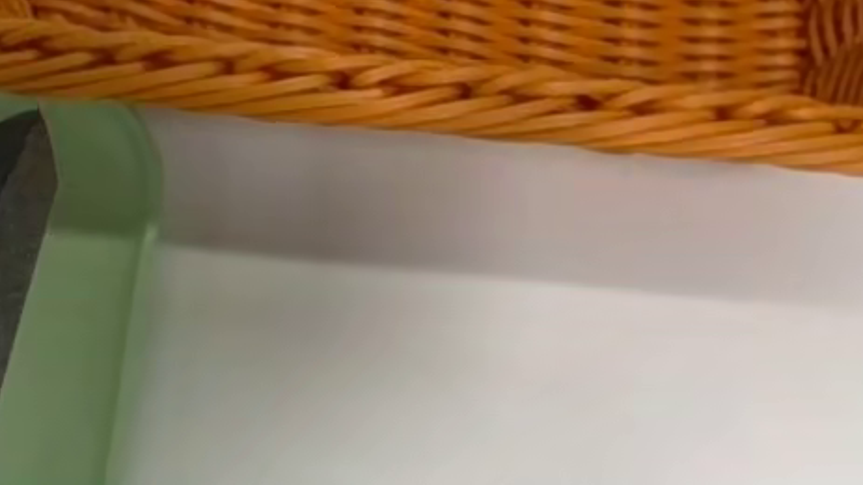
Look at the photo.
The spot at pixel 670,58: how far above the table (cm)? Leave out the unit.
1.6
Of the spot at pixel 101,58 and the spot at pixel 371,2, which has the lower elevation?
spot at pixel 371,2
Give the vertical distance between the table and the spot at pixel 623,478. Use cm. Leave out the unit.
0.0
